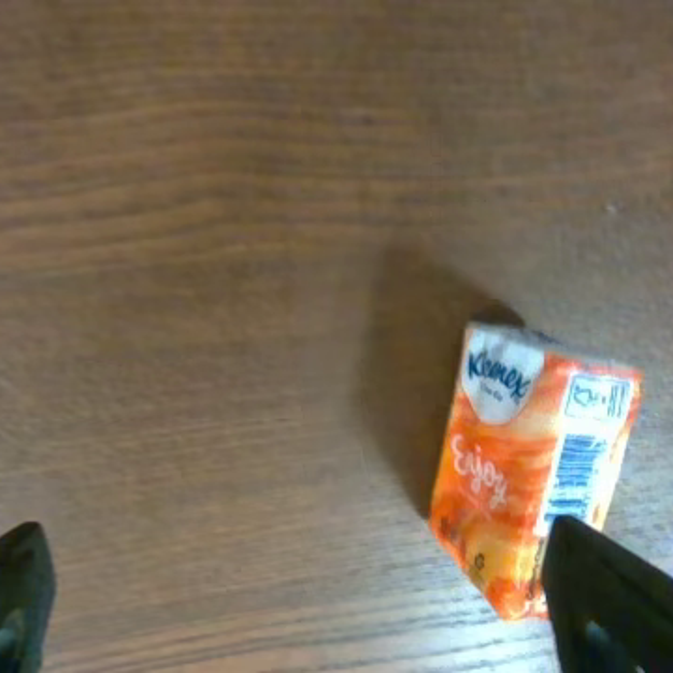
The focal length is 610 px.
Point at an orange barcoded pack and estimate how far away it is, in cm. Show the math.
Location: (544, 412)
Edge pixels: (441, 459), (612, 495)
Span in the image = √((612 - 441)² + (495 - 459)²) = 175 px
Real span ≈ 4.9 cm
Distance = focal length · real span / span in the image = 610 · 4.9 / 175 = 17.1 cm
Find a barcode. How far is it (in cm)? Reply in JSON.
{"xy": [572, 483], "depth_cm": 16.0}
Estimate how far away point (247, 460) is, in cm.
20.0
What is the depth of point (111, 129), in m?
0.174
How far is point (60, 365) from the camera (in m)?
0.185
